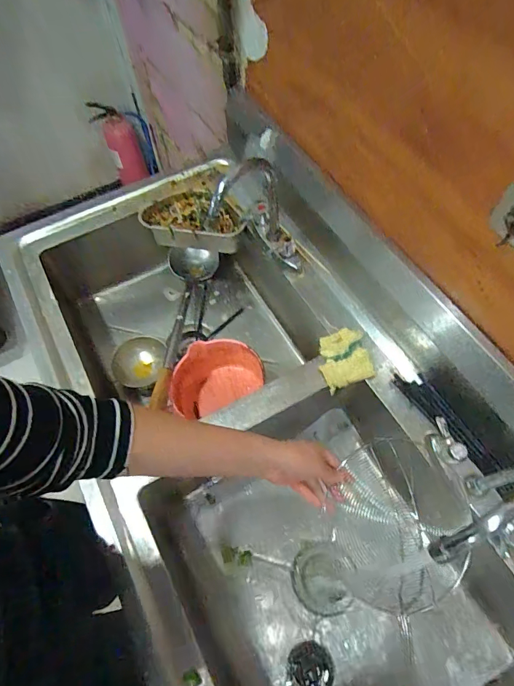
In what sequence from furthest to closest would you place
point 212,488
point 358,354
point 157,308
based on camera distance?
1. point 157,308
2. point 212,488
3. point 358,354

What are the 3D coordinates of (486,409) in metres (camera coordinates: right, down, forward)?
(0.328, 0.096, 0.581)

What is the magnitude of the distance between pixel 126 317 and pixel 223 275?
0.251 metres

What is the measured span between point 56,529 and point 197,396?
14.73 inches

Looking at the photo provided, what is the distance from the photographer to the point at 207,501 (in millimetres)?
728

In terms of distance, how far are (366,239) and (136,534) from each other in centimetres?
61.5

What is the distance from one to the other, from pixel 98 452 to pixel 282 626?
0.476 meters

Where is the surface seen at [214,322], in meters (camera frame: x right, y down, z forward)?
(-0.100, -0.046, 0.934)

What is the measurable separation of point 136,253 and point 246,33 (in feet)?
1.517

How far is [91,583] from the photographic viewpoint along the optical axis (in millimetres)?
508

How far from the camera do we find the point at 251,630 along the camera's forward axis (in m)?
0.635

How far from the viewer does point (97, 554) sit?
0.529 meters

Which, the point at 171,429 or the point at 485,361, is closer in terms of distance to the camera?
the point at 171,429

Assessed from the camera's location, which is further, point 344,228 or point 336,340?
point 344,228

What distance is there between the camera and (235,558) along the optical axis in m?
0.690

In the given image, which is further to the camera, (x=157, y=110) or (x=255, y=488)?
(x=157, y=110)

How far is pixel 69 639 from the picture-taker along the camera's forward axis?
1.532 ft

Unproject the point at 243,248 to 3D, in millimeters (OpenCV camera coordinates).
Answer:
(-31, -203, 885)

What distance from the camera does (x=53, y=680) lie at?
17.23 inches

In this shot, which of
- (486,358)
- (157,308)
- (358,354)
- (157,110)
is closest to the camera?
(486,358)

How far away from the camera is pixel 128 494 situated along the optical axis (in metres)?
0.580

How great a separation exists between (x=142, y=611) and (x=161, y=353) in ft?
1.587

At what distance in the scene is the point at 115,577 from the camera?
1.721 ft
